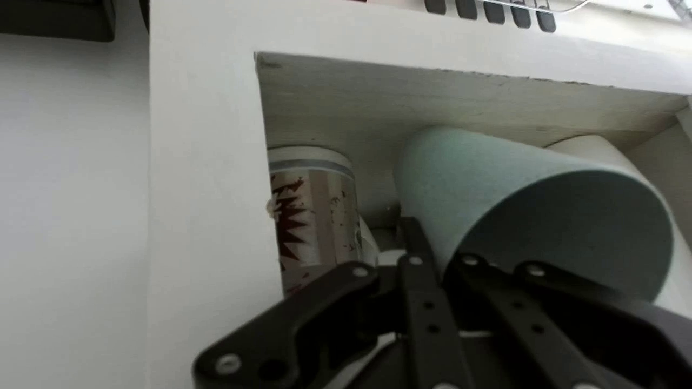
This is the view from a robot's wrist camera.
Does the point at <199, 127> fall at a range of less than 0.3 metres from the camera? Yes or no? yes
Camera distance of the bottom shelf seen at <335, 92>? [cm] Around 19.8 centimetres.
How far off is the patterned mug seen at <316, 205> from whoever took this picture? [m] Approximately 0.228 metres.
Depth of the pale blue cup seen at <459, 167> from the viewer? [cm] I'd say 16.6 centimetres.
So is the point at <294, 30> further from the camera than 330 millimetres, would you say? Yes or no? no
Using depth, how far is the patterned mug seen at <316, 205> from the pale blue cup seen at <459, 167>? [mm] That's roughly 92 millimetres.
